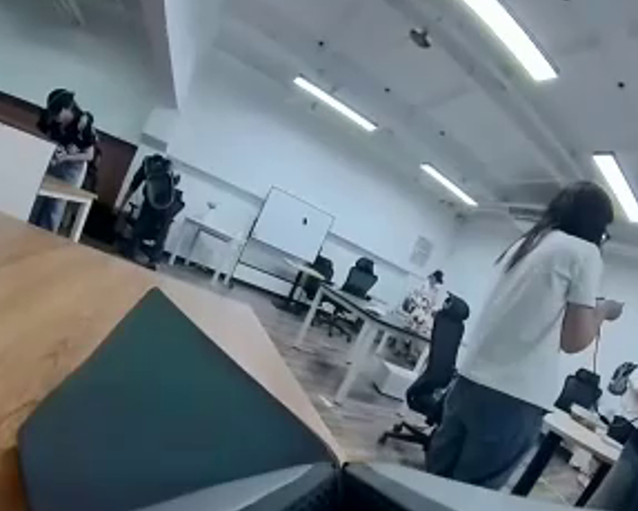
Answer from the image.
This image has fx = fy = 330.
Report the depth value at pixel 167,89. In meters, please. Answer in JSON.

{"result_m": 3.86}

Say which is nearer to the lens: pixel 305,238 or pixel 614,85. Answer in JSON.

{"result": "pixel 614,85"}

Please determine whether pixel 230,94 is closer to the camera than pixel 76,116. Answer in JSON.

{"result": false}

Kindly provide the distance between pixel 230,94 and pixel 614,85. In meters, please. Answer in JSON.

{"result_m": 4.67}

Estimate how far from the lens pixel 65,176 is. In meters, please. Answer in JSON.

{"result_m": 2.45}

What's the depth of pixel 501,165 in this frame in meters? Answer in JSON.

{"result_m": 4.73}

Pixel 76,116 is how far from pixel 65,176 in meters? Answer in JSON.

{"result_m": 0.52}

